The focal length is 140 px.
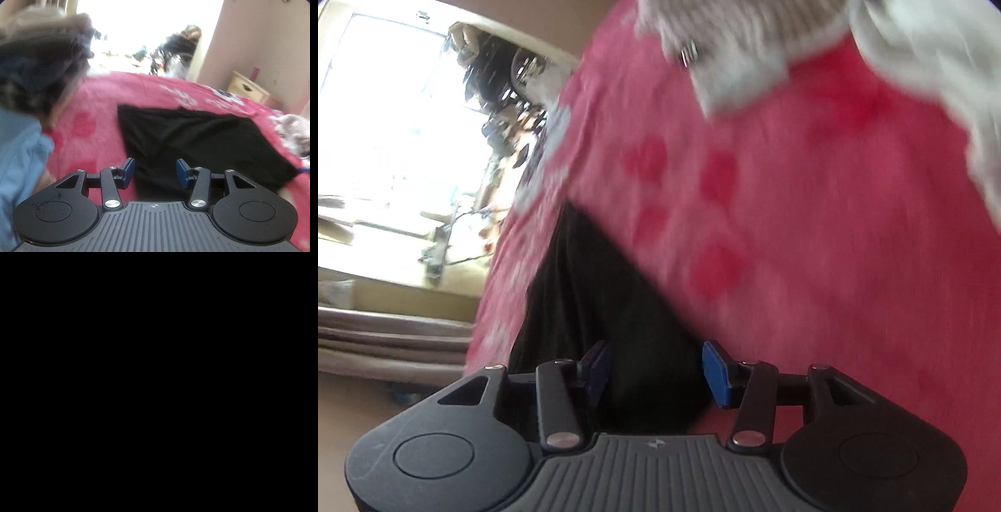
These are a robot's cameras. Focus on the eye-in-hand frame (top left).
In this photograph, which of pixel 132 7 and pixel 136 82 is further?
pixel 132 7

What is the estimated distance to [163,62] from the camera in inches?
72.70

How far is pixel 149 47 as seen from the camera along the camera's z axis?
6.351 ft

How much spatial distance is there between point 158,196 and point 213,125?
0.243 meters

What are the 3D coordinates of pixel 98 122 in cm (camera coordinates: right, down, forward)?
(-10.3, -1.1, 24.8)

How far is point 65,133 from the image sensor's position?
20.4 centimetres

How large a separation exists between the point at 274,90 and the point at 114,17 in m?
2.659

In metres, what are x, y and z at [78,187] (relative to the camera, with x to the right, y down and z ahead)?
(-0.044, 0.034, 0.070)

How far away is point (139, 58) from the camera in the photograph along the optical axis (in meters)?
1.901

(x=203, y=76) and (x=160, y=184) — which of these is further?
(x=203, y=76)

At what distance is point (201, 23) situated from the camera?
137.3cm

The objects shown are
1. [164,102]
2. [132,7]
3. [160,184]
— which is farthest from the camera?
[132,7]

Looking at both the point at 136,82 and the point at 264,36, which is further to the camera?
the point at 264,36

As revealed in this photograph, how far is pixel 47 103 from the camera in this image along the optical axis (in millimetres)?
166

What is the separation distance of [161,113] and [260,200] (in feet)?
0.913

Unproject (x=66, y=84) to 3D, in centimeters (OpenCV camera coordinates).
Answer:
(-14.2, -7.0, 19.3)

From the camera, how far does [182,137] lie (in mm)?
271

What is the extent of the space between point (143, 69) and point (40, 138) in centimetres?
209.2

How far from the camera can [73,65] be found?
0.207m

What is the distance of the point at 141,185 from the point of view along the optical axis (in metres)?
0.175

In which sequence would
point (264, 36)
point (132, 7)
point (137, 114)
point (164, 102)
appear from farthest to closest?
point (132, 7), point (264, 36), point (164, 102), point (137, 114)

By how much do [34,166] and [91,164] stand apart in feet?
0.290

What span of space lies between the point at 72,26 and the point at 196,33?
174.5cm
